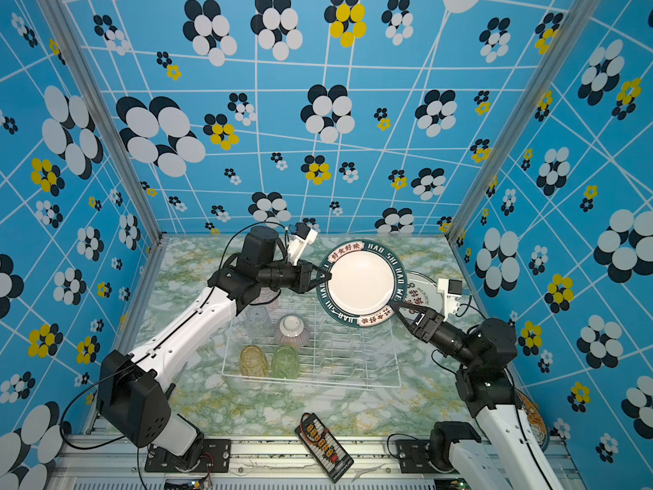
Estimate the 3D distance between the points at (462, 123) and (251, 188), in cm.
69.3
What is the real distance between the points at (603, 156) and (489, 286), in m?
0.491
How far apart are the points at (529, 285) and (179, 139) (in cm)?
111.3
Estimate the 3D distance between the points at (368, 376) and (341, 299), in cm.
29.2
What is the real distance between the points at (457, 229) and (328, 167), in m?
0.576
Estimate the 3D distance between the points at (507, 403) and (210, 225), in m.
1.060
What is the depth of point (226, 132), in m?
0.947
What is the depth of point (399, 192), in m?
1.116
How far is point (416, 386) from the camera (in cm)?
85.8
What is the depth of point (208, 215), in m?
1.198
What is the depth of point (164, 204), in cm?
115.7
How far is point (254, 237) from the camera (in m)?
0.576
